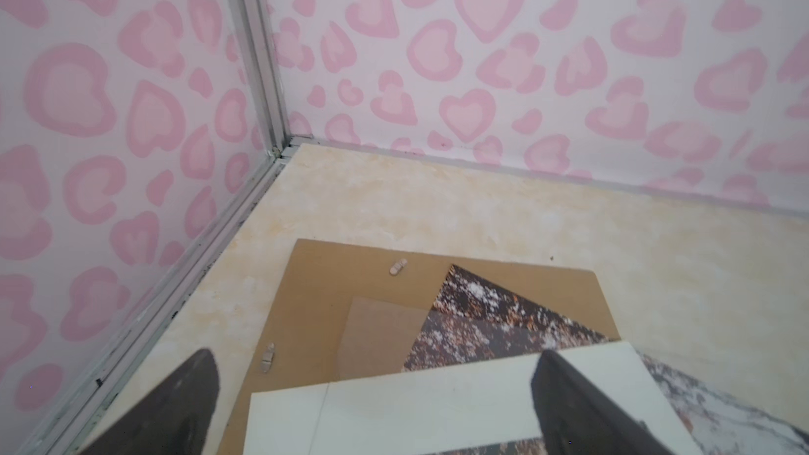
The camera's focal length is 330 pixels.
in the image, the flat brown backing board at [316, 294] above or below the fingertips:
Above
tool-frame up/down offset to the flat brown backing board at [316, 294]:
Down: 14.6 centimetres
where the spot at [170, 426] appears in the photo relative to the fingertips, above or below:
Below
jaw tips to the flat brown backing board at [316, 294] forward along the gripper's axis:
17.8 centimetres
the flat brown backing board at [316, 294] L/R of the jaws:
Left
